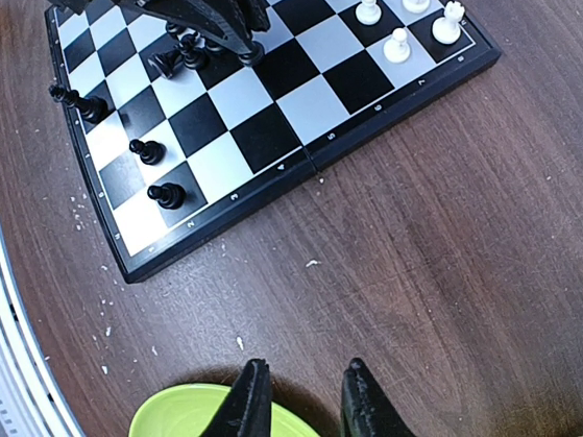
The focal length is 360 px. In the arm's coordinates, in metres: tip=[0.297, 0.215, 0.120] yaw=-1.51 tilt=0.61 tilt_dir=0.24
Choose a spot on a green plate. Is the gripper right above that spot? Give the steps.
Green plate: pixel (179, 411)
Where the gripper would land: (327, 311)
Gap right in the picture ≈ -0.098 m
Gap up in the picture ≈ -0.075 m
Picture right, in the arm's axes = (cos(yaw), sin(yaw)) = (cos(-1.51), sin(-1.51)) = (0.061, -0.998)
Picture up, in the arm's axes = (-sin(yaw), cos(yaw)) = (0.998, 0.061)
Move = gap right × picture right + gap up × picture up = -0.098 × (0.061, -0.998) + (-0.075) × (0.998, 0.061) = (-0.081, 0.093) m
Target = tip + move = (0.297, 0.215) + (-0.081, 0.093) = (0.216, 0.308) m
Length of the move = √((-0.081)² + 0.093²) = 0.123 m
Lined up (within 0.02 m)? 0.123 ≥ 0.02, so no
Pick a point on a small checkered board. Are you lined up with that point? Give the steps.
Small checkered board: pixel (244, 134)
Where the gripper would land: (327, 311)
Gap right in the picture ≈ -0.045 m
Gap up in the picture ≈ 0.104 m
Picture right, in the arm's axes = (cos(yaw), sin(yaw)) = (cos(-1.51), sin(-1.51)) = (0.061, -0.998)
Picture up, in the arm's axes = (-sin(yaw), cos(yaw)) = (0.998, 0.061)
Move = gap right × picture right + gap up × picture up = -0.045 × (0.061, -0.998) + 0.104 × (0.998, 0.061) = (0.101, 0.051) m
Target = tip + move = (0.297, 0.215) + (0.101, 0.051) = (0.398, 0.266) m
Length of the move = √(0.101² + 0.051²) = 0.113 m
Lined up (within 0.02 m)? 0.113 ≥ 0.02, so no
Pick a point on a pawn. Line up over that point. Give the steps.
Pawn: pixel (151, 152)
Where the gripper would land: (327, 311)
Gap right in the picture ≈ -0.103 m
Gap up in the picture ≈ 0.094 m
Picture right, in the arm's axes = (cos(yaw), sin(yaw)) = (cos(-1.51), sin(-1.51)) = (0.061, -0.998)
Picture up, in the arm's axes = (-sin(yaw), cos(yaw)) = (0.998, 0.061)
Move = gap right × picture right + gap up × picture up = -0.103 × (0.061, -0.998) + 0.094 × (0.998, 0.061) = (0.088, 0.109) m
Target = tip + move = (0.297, 0.215) + (0.088, 0.109) = (0.385, 0.324) m
Length of the move = √(0.088² + 0.109²) = 0.140 m
Lined up before the move (within 0.02 m)? 0.140 ≥ 0.02, so no
